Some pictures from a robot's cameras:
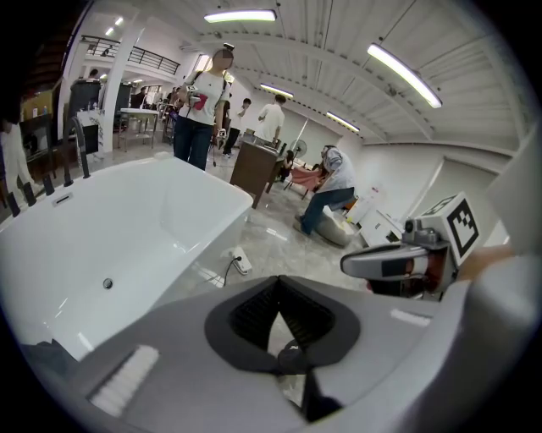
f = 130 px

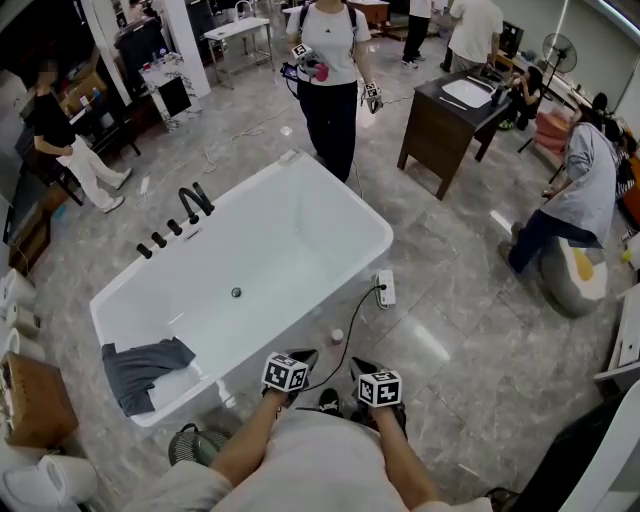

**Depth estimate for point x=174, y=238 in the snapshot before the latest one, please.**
77.1 cm

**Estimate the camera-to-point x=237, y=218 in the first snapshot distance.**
52.3 cm

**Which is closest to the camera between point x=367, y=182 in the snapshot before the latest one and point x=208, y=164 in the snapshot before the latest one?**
Point x=208, y=164 in the snapshot before the latest one

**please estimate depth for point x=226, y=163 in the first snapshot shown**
287.3 cm

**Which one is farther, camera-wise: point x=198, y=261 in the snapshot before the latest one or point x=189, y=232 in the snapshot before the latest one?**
Point x=189, y=232 in the snapshot before the latest one

